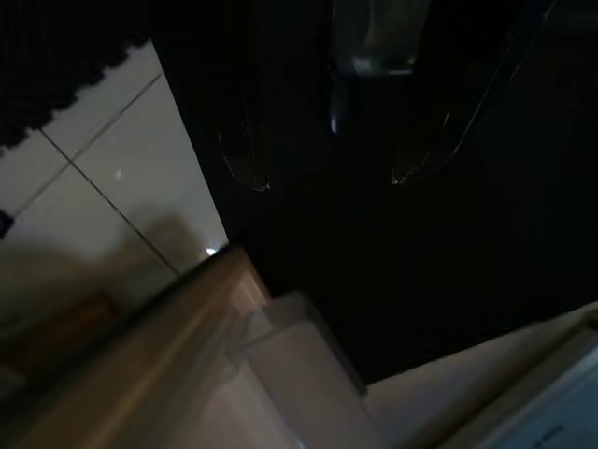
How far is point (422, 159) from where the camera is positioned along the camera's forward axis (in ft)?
0.301

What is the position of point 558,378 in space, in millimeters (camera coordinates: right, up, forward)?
(425, -242, 601)

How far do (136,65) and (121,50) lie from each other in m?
0.031

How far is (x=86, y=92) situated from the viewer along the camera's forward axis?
62.8 cm

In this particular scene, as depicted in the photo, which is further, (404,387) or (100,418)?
(404,387)

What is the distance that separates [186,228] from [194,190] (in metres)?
0.071

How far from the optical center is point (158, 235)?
67.1cm

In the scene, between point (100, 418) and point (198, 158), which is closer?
point (100, 418)

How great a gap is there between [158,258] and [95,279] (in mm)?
147

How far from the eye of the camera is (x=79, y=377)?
0.180m

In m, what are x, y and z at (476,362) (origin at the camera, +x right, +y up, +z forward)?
(0.320, -0.238, 0.664)

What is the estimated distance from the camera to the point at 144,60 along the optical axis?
2.034 ft

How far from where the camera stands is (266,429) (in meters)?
0.322

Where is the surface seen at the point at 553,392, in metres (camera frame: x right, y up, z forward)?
(0.410, -0.261, 0.590)

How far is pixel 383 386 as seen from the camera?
67.0cm

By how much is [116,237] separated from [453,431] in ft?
2.347

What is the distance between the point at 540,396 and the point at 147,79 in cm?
84.4

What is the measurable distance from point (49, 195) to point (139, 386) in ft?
2.006

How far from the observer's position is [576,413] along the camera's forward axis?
0.563m

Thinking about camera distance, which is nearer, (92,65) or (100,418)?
(100,418)

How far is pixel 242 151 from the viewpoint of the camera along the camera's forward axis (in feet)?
0.270
